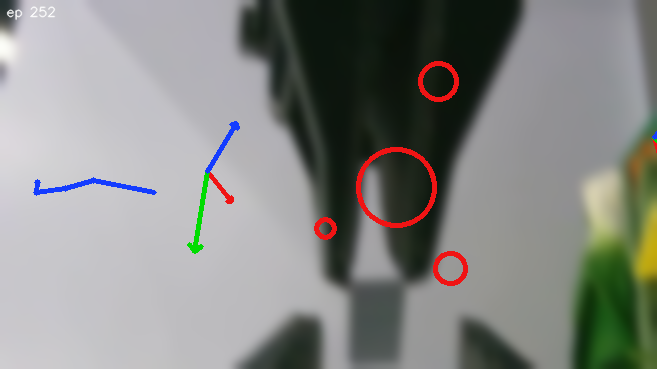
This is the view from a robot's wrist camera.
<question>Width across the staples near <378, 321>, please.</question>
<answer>0.012 metres</answer>
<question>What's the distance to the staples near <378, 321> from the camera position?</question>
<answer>0.129 metres</answer>
